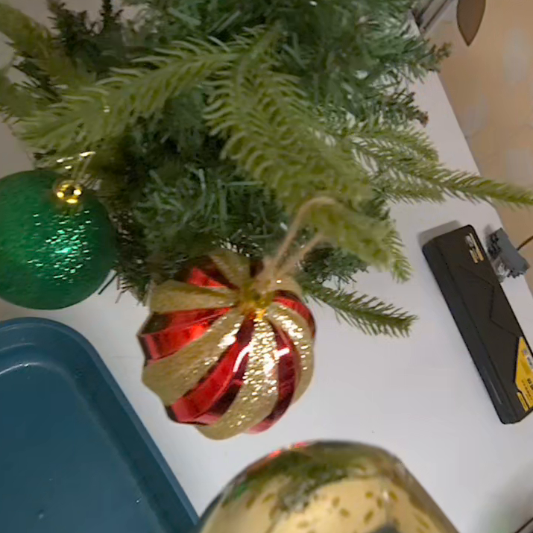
Input: Figure out the length of the black box at [467, 281]. I need it in cm.
Output: Estimated 24.3 centimeters.
Input: Could you work out the distance between the glittery green ornament at [40, 228] and the black box at [467, 281]? I need it in cm.
Output: roughly 54.5 centimeters
